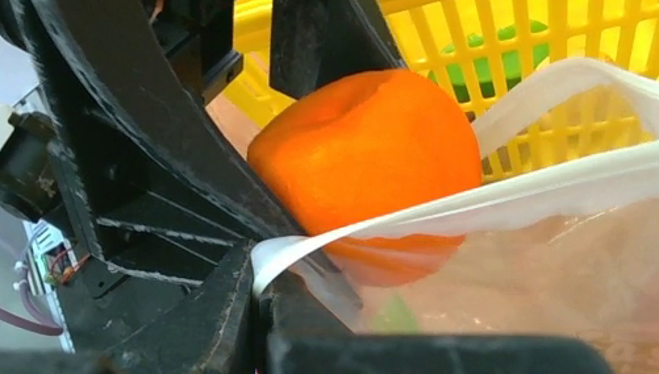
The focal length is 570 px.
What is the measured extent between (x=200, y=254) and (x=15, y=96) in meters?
0.746

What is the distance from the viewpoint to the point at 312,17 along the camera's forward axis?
194 mm

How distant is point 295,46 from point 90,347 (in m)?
0.412

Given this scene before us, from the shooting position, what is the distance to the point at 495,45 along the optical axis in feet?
0.918

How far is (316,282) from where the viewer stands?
14.2 centimetres

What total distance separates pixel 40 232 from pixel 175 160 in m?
0.567

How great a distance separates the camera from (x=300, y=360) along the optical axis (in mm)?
34

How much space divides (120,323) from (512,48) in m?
0.405

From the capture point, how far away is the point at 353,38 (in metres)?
0.190

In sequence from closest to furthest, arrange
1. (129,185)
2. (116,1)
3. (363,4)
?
(116,1) < (129,185) < (363,4)

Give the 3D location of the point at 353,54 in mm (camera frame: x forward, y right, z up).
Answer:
(194, 8, 45)

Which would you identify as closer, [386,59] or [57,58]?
[57,58]

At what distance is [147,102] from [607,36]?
10.09 inches

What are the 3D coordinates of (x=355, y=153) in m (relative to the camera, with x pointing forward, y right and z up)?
(0.150, 0.007, 0.009)

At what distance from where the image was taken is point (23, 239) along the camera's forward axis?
61.8 centimetres

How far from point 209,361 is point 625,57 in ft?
0.959

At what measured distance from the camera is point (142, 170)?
149 millimetres

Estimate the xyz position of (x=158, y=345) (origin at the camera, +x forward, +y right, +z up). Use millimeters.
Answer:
(80, -25, -23)

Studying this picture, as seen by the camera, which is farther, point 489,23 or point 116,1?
point 489,23

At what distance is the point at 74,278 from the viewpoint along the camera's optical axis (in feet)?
1.816

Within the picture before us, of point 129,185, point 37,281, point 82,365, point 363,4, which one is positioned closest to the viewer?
point 82,365

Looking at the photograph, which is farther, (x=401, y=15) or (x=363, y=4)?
(x=401, y=15)

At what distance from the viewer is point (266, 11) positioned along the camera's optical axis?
257 millimetres
